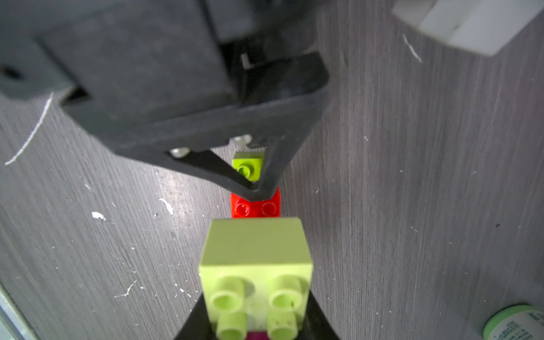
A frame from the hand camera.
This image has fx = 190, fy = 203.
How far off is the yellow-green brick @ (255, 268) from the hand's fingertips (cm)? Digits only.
4.9
